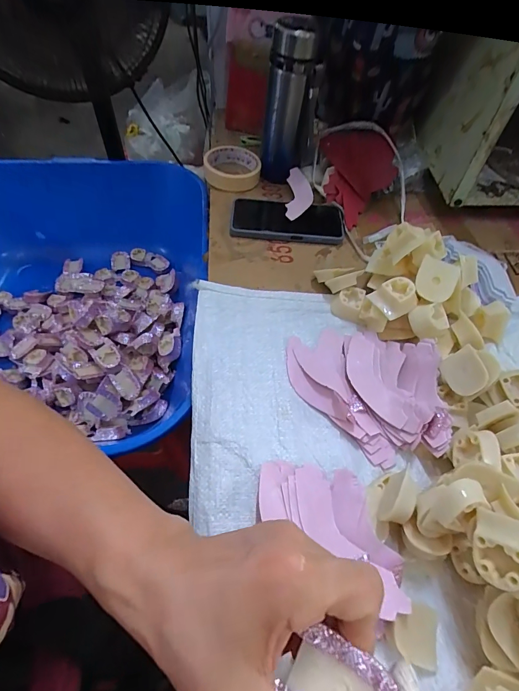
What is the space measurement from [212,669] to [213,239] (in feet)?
1.484

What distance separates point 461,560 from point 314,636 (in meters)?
0.183

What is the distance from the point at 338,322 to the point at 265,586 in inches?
12.99

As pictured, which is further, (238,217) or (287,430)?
(238,217)

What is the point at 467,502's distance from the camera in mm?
248

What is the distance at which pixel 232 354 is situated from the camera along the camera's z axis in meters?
0.408

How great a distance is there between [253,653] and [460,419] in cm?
28.5

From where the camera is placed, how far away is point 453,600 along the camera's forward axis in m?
0.288

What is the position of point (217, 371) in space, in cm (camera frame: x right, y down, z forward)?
(-4.6, 2.8, 39.1)

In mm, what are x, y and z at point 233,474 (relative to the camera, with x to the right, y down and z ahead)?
(-24, 119, 333)

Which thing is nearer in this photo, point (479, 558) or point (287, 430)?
point (479, 558)

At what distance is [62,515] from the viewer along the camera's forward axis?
0.197 m

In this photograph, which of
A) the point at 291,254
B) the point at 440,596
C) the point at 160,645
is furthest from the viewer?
the point at 291,254

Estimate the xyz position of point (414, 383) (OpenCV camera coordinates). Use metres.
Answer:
(0.161, 0.040, 0.376)

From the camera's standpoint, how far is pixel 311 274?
48.0 centimetres

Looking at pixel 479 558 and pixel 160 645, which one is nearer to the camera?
pixel 160 645

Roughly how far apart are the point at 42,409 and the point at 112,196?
669 mm

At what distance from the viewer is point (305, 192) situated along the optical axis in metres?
0.552

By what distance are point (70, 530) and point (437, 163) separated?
0.646m

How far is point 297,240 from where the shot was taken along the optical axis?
51.7 cm

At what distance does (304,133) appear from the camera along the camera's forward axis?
546 millimetres

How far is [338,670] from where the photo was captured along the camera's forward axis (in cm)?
16.5

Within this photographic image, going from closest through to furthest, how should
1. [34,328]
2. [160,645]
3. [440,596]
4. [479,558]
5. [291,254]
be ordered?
1. [160,645]
2. [479,558]
3. [440,596]
4. [291,254]
5. [34,328]
